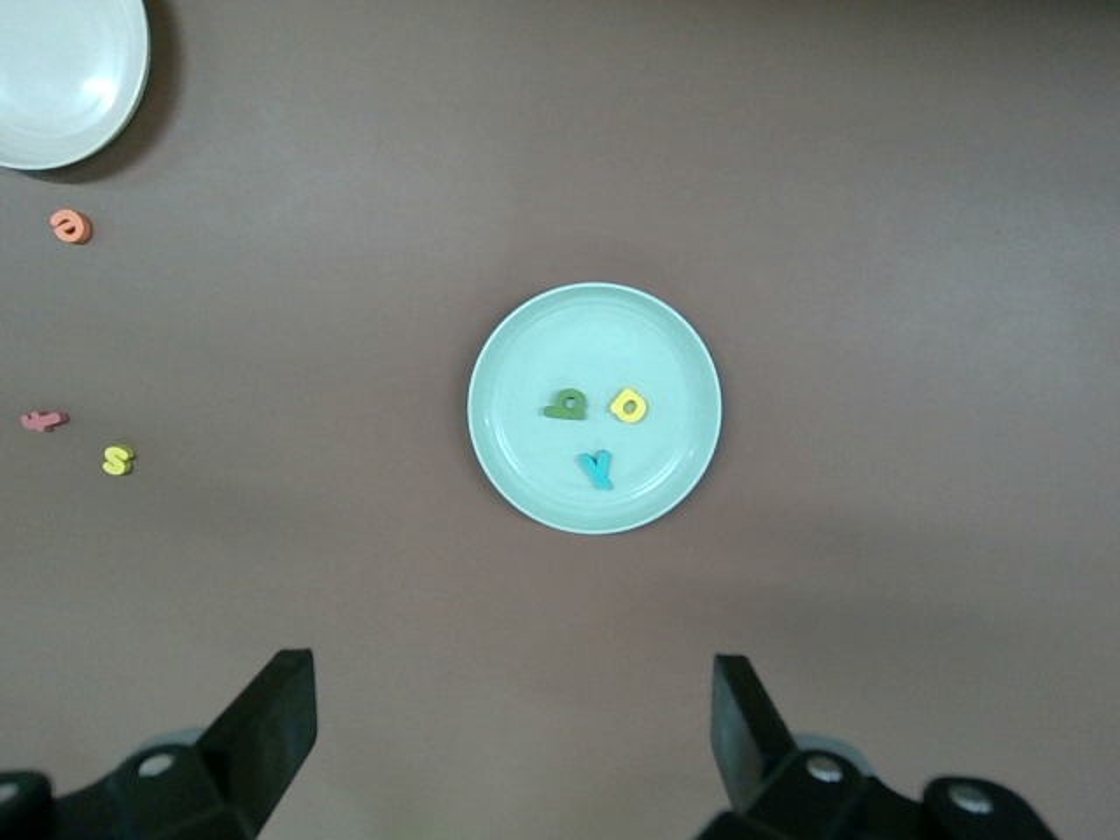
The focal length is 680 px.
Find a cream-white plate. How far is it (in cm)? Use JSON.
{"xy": [76, 56], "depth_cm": 52.0}
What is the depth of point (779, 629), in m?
0.577
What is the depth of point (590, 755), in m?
0.602
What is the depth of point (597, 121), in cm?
52.2
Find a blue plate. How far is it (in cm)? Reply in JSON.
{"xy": [608, 471], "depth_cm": 55.6}
